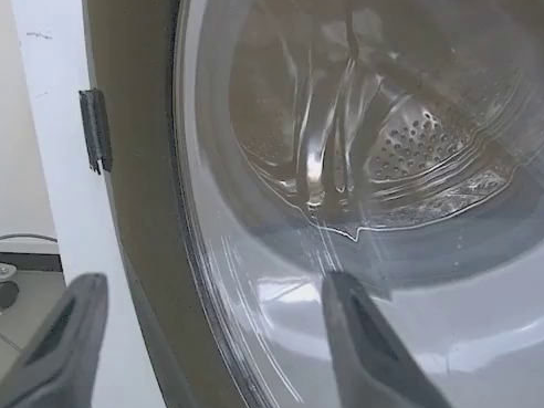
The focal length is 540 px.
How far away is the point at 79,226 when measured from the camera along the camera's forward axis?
1.516 ft

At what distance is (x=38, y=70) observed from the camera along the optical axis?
16.18 inches

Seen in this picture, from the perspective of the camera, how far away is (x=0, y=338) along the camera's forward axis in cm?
91.0

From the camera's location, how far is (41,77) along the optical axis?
1.357ft

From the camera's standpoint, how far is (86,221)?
45.9 cm

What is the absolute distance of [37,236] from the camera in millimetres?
1073
